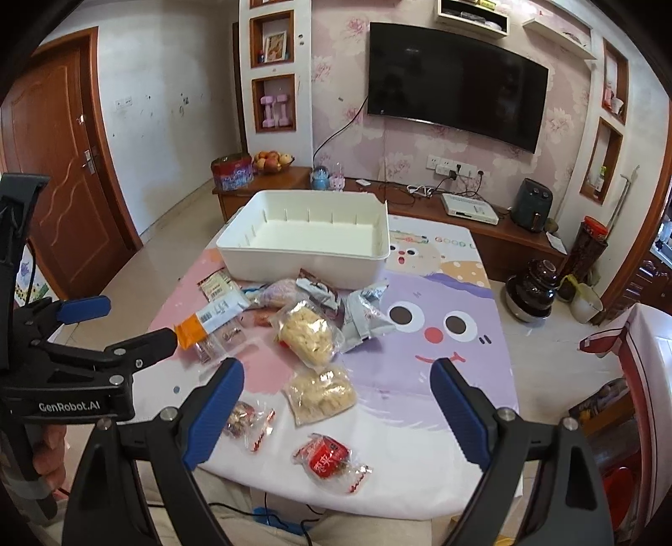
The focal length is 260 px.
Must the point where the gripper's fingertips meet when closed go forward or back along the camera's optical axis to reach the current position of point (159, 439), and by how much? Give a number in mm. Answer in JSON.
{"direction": "back", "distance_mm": 73}

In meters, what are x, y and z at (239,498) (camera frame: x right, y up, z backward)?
(-0.143, -0.307, -0.263)

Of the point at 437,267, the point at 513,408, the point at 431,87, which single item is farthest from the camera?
the point at 431,87

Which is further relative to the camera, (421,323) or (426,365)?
(421,323)

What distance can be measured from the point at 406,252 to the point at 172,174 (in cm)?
243.3

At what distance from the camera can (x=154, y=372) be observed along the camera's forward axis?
0.332 m

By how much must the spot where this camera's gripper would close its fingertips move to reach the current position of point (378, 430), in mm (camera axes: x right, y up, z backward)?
(52, -143, -161)

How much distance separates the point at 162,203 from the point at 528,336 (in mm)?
3018

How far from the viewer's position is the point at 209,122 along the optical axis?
83.48 inches

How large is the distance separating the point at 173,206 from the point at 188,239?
26.03 inches

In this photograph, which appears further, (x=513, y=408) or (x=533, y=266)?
(x=533, y=266)

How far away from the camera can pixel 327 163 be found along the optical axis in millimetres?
1569

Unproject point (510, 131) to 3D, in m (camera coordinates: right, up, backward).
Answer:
(1.028, 0.932, -1.038)

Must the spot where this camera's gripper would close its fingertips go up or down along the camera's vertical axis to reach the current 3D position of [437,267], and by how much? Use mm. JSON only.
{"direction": "up", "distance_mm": 82}

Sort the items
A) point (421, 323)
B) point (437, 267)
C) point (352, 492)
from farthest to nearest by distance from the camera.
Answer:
point (437, 267), point (421, 323), point (352, 492)

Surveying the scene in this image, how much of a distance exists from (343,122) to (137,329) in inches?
69.14

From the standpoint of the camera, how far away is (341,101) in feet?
4.091

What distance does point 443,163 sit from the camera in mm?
1378

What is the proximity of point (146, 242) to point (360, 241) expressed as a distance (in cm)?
214.2

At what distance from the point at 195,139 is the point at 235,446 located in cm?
283.2

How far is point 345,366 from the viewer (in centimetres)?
35.8

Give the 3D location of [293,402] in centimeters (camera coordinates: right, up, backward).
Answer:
(-5.5, -14.4, -30.4)

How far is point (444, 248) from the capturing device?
564 millimetres

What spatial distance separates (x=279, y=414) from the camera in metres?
0.305

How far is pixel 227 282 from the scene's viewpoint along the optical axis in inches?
18.11

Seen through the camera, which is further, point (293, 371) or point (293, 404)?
point (293, 371)

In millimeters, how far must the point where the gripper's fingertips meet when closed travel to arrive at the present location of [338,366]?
218
